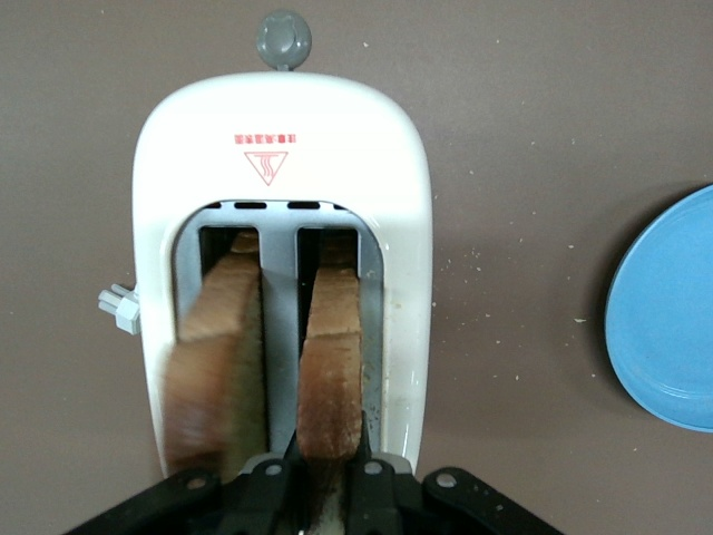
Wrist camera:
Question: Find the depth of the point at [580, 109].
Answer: 312 mm

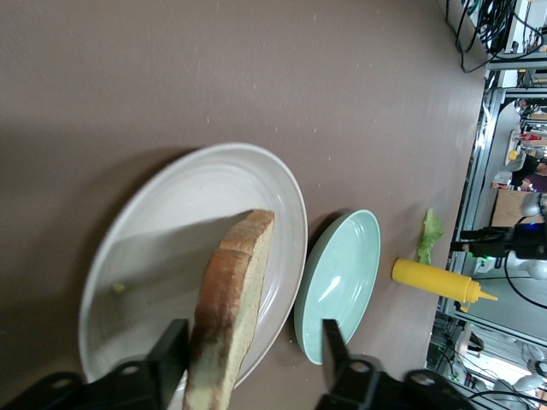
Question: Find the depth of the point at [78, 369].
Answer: 190 mm

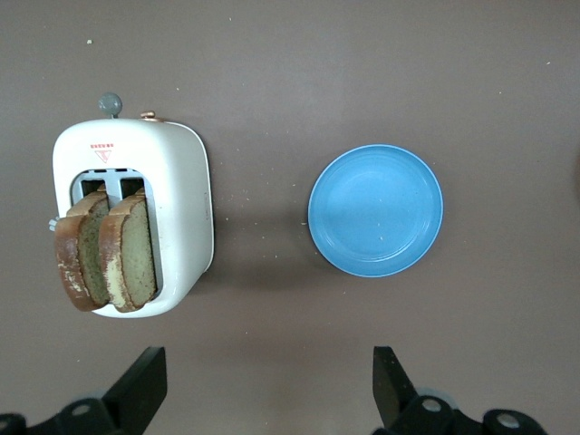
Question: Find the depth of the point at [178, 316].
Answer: 575 mm

